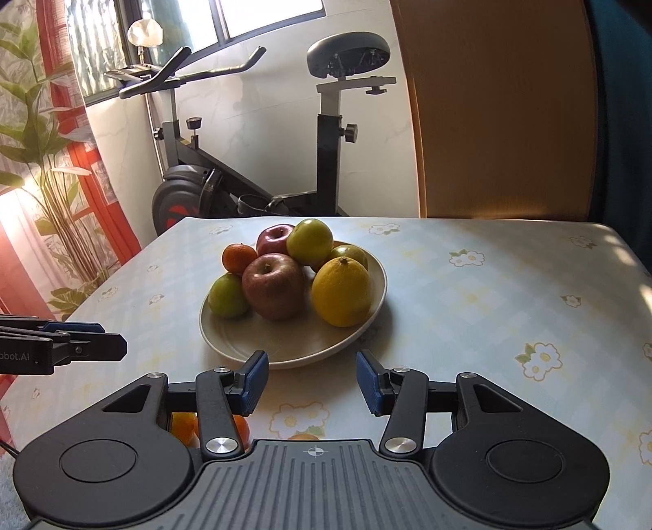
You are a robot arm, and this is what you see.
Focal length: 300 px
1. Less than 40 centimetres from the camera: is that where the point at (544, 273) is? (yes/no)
Yes.
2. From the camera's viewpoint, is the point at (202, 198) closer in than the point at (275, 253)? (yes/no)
No.
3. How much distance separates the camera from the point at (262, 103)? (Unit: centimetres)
~100.5 centimetres.
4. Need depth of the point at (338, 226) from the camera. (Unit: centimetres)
~46.4 centimetres.
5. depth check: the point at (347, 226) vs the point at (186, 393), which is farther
The point at (347, 226).
